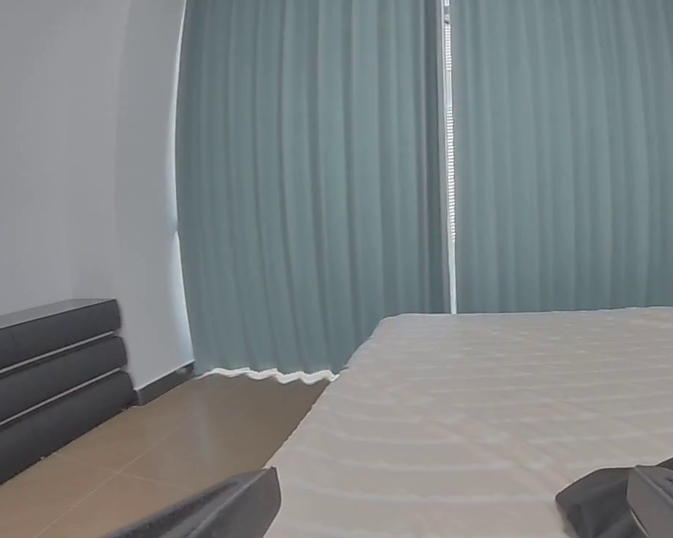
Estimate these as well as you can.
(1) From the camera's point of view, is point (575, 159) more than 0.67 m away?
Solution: yes
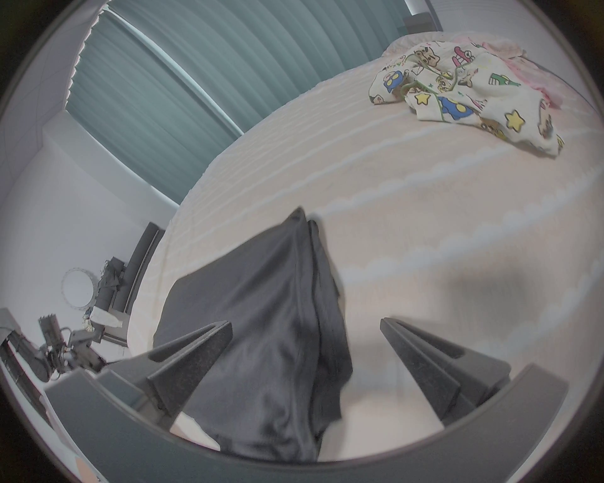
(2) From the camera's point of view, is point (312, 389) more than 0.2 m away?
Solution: no
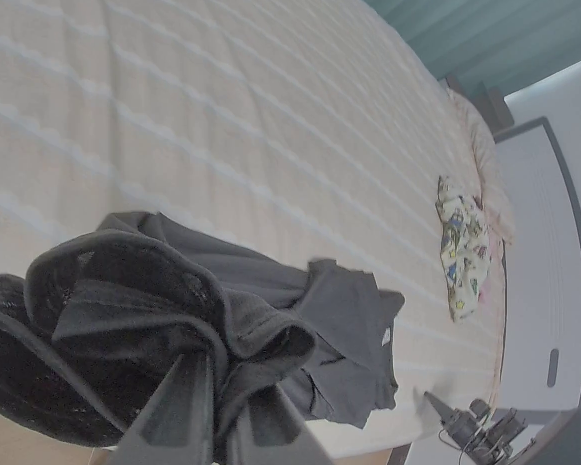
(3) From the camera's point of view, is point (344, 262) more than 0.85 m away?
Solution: no
